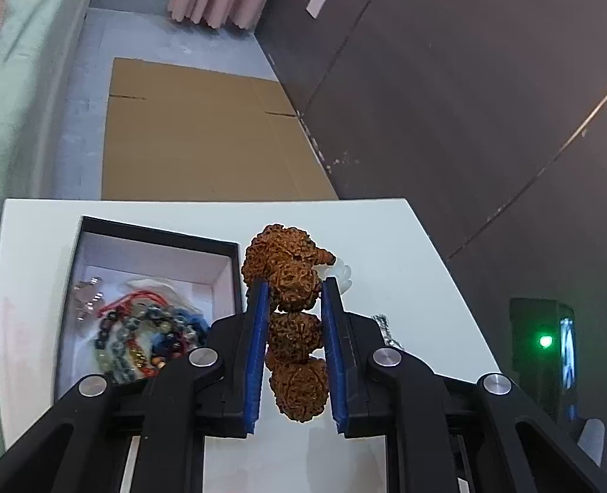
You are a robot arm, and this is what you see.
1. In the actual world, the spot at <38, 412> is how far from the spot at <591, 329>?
78.6 cm
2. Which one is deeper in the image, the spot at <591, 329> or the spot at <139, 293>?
The spot at <591, 329>
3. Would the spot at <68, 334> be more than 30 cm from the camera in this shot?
No
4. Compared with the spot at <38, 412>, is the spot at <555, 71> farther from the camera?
Yes
